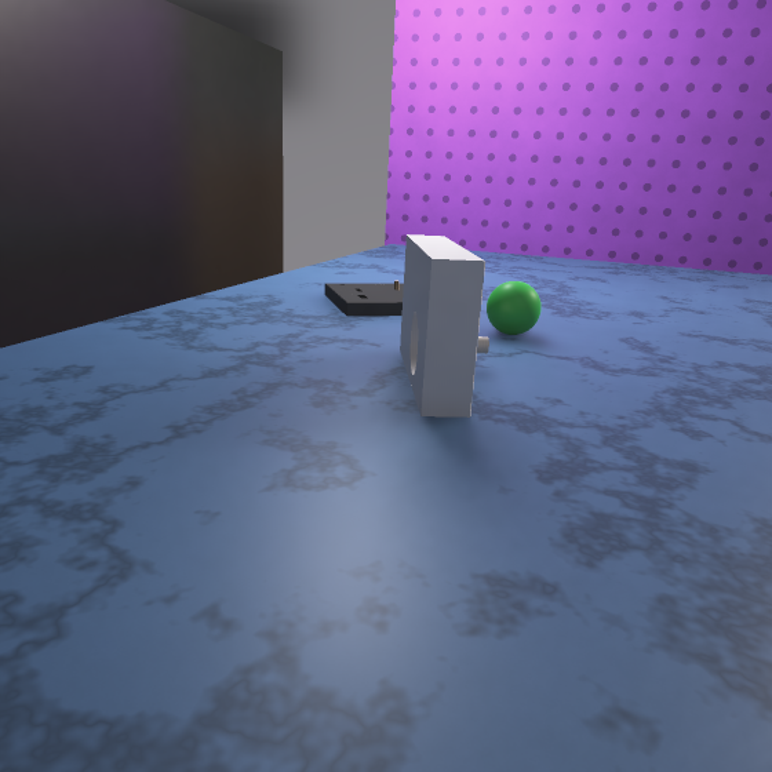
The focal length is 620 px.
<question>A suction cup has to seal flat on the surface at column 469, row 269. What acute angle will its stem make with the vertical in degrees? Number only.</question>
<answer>90</answer>
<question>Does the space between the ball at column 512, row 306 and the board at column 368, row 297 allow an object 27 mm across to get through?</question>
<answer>Yes.</answer>
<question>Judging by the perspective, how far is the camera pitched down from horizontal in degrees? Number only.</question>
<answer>18</answer>
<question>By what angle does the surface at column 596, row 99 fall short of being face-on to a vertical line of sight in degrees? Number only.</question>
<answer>90</answer>
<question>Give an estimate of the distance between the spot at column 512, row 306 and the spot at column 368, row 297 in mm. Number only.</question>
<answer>143</answer>
